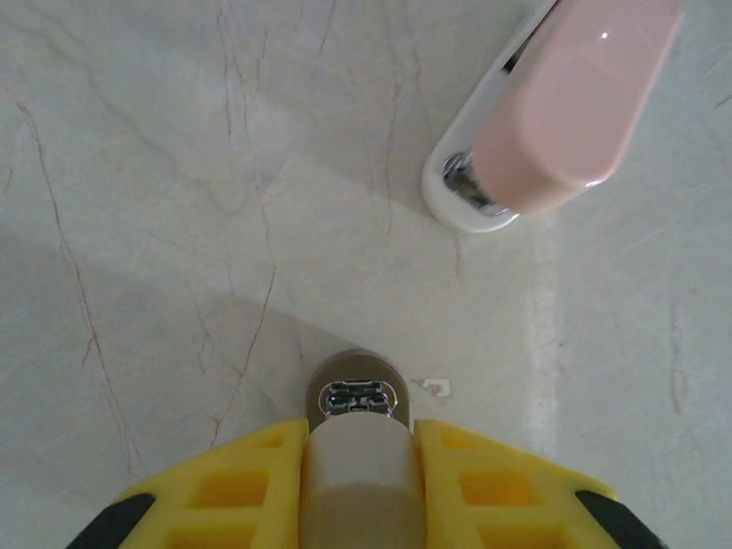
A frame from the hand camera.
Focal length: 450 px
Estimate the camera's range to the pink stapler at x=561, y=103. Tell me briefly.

76 mm from the camera.

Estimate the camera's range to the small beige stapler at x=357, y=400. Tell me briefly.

111 mm from the camera.

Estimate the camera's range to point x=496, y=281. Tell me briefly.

124 mm from the camera.

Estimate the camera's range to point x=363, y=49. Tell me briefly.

117 mm from the camera.

